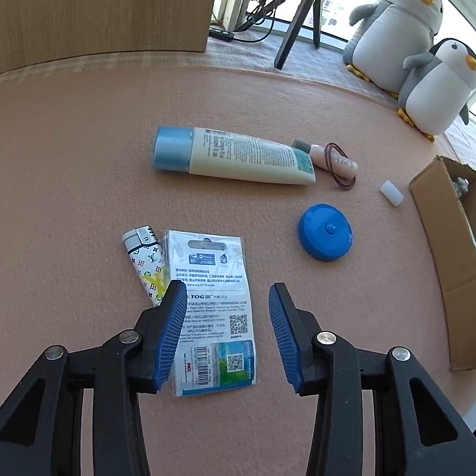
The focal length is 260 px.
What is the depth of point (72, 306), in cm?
14.9
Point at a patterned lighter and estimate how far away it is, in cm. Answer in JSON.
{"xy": [145, 258], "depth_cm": 16.6}
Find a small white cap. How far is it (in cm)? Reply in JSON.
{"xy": [391, 193], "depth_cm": 25.4}
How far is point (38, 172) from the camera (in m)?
0.19
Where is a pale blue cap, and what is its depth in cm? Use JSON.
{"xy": [172, 149], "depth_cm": 19.2}
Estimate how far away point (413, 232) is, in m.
0.25
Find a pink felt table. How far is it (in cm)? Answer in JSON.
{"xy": [16, 185], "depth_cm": 17.7}
